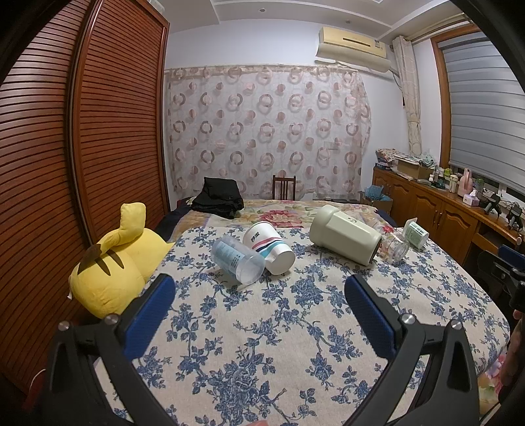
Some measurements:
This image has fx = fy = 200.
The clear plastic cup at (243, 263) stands 5.3 cm high.
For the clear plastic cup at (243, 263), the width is 5.1 cm.
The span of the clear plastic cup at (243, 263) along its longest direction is 9.6 cm.
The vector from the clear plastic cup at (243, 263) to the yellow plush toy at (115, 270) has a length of 44.2 cm.
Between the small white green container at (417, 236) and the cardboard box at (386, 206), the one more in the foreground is the small white green container.
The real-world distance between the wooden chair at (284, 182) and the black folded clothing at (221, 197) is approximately 105.9 cm.
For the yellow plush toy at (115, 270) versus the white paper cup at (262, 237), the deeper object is the yellow plush toy.
